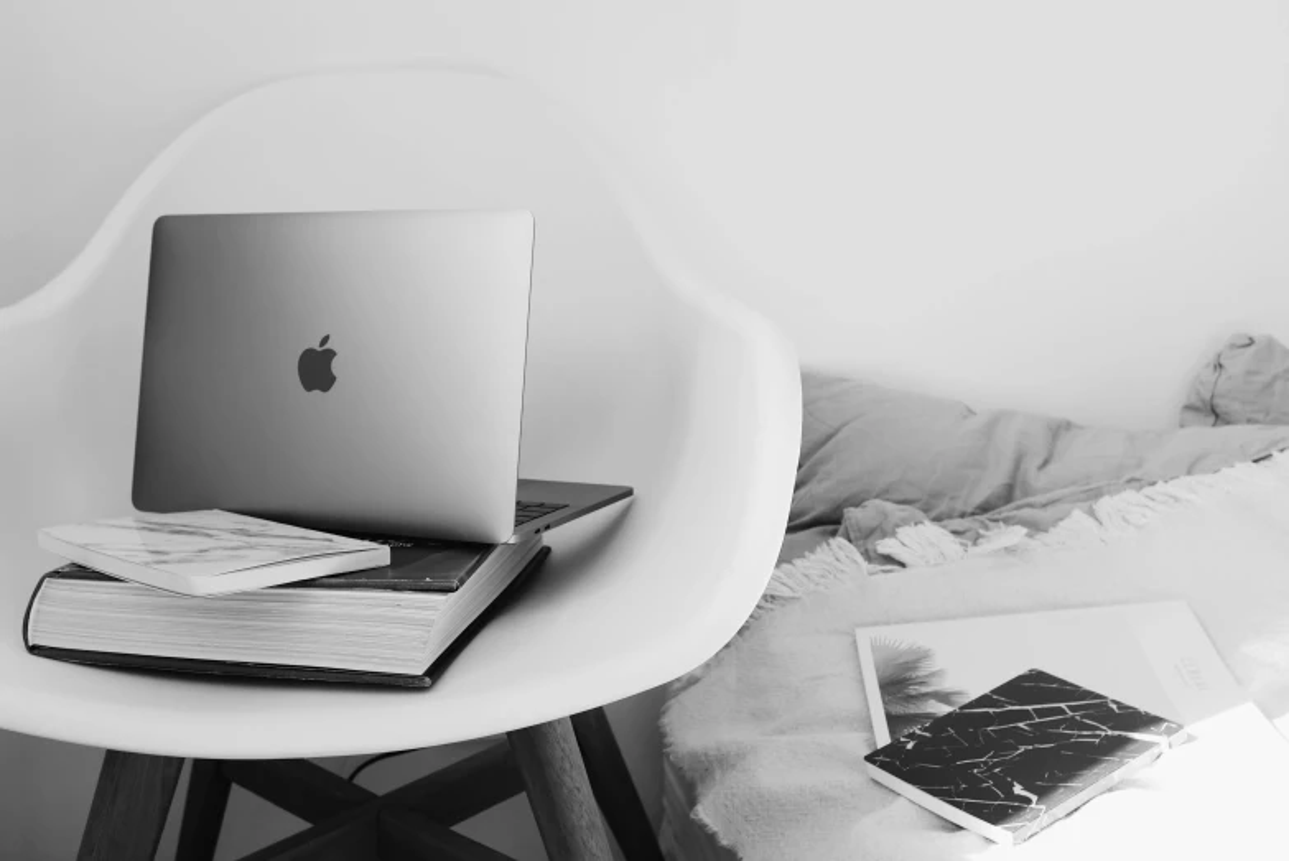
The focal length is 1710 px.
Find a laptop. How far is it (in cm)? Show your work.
Location: (346, 374)
Endpoints: (144, 335), (628, 488)
Size in pixels = √((628 − 144)² + (488 − 335)²) = 508 px
Physical size ≈ 35.8 cm
Distance from the camera = focal length × physical size ÷ size in pixels = 1710 × 35.8 ÷ 508 = 120.5 cm
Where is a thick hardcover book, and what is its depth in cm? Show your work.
Location: (305, 605)
Endpoints: (23, 639), (532, 575)
Size in pixels = √((532 − 23)² + (639 − 575)²) = 513 px
Physical size ≈ 32.1 cm
Distance from the camera = focal length × physical size ÷ size in pixels = 1710 × 32.1 ÷ 513 = 107.0 cm
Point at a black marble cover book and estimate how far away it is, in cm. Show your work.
Location: (1023, 756)
Endpoints: (878, 779), (1181, 726)
Size in pixels = √((1181 − 878)² + (779 − 726)²) = 308 px
Physical size ≈ 22.7 cm
Distance from the camera = focal length × physical size ÷ size in pixels = 1710 × 22.7 ÷ 308 = 126.0 cm
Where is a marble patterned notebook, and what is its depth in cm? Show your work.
Location: (209, 550)
Endpoints: (38, 540), (387, 560)
Size in pixels = √((387 − 38)² + (560 − 540)²) = 350 px
Physical size ≈ 21.3 cm
Distance from the camera = focal length × physical size ÷ size in pixels = 1710 × 21.3 ÷ 350 = 104.1 cm
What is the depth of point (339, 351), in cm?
120.5
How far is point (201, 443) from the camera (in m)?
1.235
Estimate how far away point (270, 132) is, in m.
1.611
